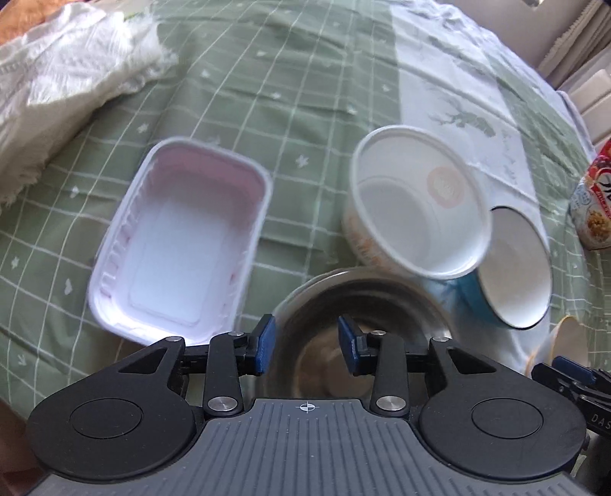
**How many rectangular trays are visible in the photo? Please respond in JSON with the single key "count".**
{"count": 1}

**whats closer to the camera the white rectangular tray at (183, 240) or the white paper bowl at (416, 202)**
The white rectangular tray.

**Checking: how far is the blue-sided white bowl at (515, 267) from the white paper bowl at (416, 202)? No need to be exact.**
0.15 m.

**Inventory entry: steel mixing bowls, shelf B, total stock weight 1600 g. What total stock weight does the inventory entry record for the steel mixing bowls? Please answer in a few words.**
1600 g

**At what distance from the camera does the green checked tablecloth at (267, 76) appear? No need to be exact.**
0.34 m.

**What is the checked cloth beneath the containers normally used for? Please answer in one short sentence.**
It is normally used to cover and protect a table.

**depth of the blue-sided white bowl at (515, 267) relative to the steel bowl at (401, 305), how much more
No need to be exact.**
0.06 m.

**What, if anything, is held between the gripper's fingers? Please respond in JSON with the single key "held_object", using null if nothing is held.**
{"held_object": null}

